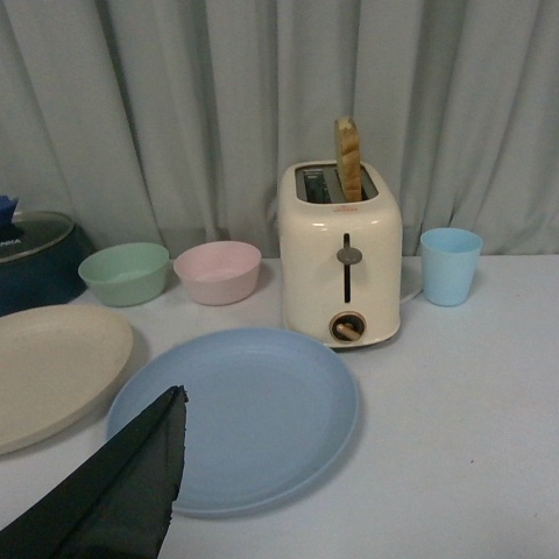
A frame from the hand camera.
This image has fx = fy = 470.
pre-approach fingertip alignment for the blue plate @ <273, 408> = 5.3 cm left; 25.7 cm down
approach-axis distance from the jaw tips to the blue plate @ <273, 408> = 25.2 cm
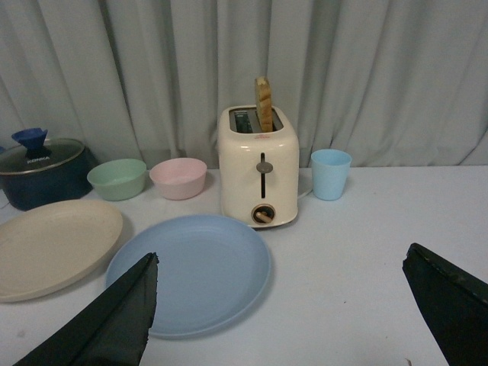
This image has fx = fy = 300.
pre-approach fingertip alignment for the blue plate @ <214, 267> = 5.3 cm left; 25.7 cm down
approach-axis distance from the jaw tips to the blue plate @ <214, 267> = 25.2 cm
